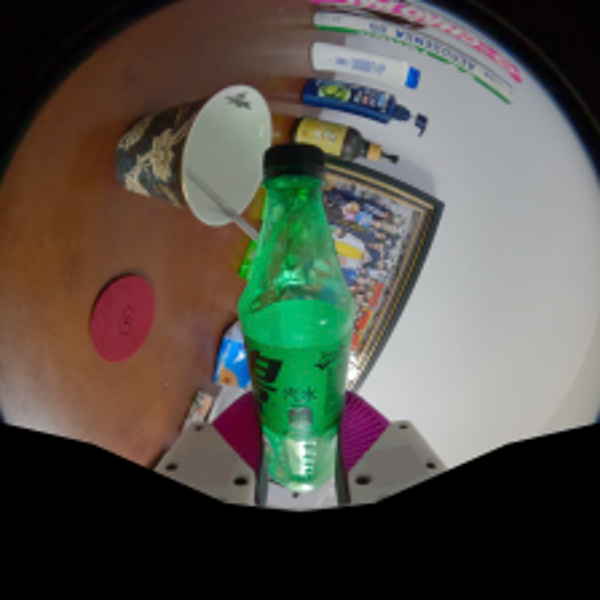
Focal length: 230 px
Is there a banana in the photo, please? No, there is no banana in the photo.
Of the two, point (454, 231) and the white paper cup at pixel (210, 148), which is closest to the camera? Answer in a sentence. The nearer one is the white paper cup at pixel (210, 148).
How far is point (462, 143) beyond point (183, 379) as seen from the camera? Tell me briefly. 5.2 centimeters more distance.
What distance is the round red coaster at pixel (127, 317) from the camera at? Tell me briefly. Around 18.3 centimeters.
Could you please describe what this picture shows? A gripper holds a bottle above a brown table with a patterned cup, a round red disc, a framed group photo and several toiletry-style bottles and tubes.
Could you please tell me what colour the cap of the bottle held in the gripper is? The cap is black.
